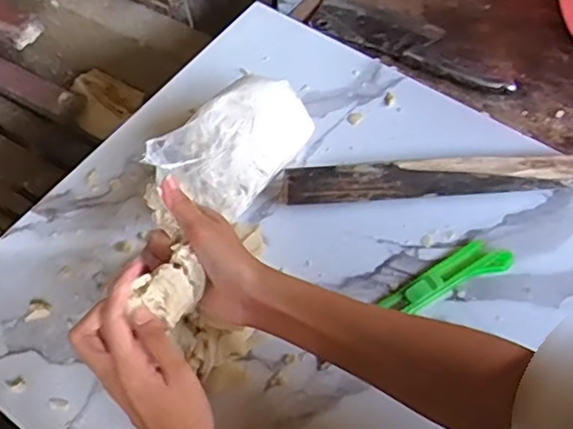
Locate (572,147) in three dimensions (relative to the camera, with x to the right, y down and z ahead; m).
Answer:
(0.296, -0.070, 0.647)

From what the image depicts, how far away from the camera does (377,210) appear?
1.990 ft

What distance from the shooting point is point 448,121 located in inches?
25.86

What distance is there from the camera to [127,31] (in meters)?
1.023

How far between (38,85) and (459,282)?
0.837 meters

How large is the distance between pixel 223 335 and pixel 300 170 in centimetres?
17.2

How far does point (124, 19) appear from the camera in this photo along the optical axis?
1.038 metres

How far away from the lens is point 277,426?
0.502 m

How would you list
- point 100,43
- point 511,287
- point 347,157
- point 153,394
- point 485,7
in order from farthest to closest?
point 100,43 > point 485,7 > point 347,157 > point 511,287 > point 153,394

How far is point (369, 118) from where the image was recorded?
2.145ft

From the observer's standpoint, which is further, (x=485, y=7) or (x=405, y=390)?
(x=485, y=7)

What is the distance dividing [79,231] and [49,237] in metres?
0.027

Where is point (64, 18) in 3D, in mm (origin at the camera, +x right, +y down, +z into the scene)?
(-380, -335, 1072)

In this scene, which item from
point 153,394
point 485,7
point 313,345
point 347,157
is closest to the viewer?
point 153,394

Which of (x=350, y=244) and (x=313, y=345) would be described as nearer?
(x=313, y=345)

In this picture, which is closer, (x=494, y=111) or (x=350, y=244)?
(x=350, y=244)

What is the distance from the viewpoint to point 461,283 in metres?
0.558

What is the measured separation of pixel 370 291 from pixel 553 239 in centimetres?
17.8

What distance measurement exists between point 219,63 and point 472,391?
44.0 cm

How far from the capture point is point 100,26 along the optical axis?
40.75 inches

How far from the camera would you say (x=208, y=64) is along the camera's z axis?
2.250ft

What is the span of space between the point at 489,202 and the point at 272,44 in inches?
11.65

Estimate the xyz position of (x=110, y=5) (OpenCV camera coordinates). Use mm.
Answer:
(-298, -354, 1056)
